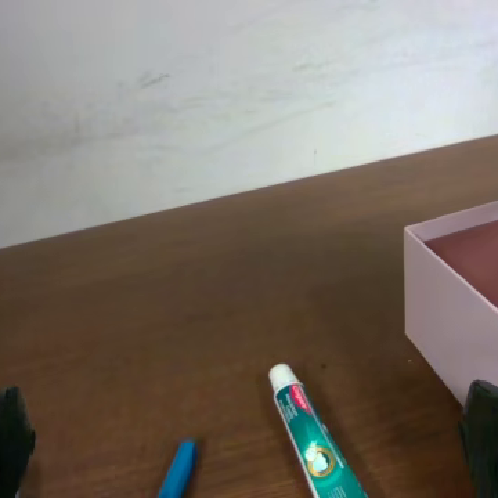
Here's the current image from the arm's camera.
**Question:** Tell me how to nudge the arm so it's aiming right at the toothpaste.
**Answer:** 3.1 cm to the right and 13.4 cm down.

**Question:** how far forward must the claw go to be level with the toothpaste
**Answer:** 12.2 cm.

